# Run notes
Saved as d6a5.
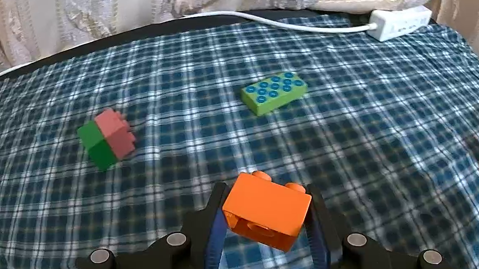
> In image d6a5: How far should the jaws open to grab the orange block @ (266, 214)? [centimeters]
3.2
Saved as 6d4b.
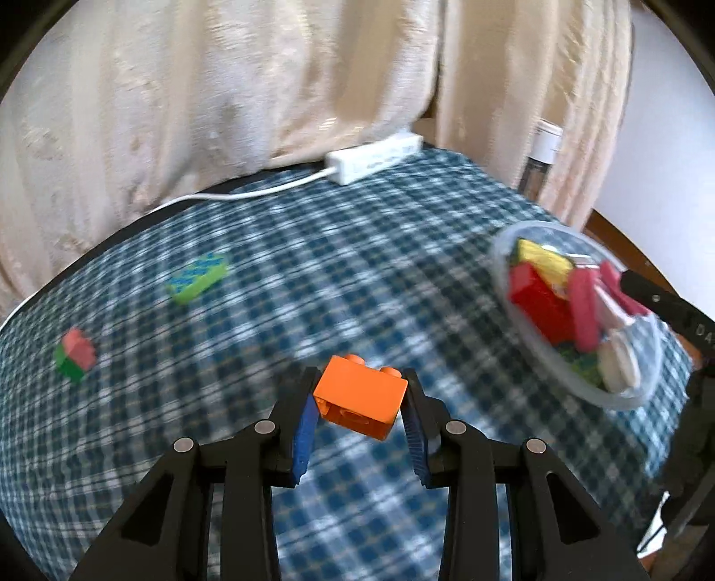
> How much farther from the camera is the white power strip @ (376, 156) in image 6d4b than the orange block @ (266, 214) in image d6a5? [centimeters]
26.6
